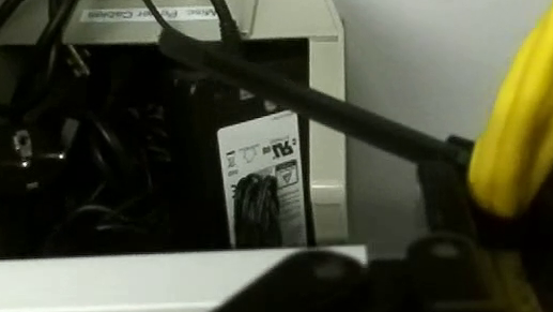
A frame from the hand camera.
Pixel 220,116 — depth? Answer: I'd estimate 16.9 inches.
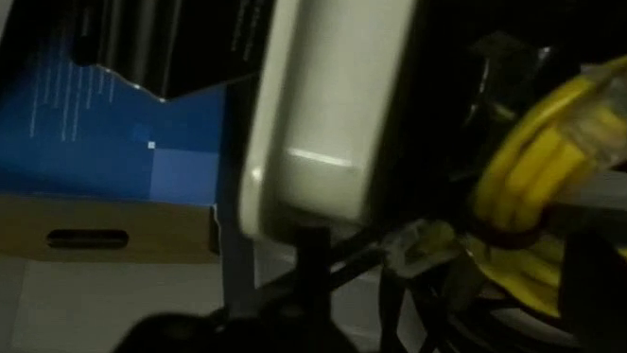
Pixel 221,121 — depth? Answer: I'd estimate 11.2 inches.
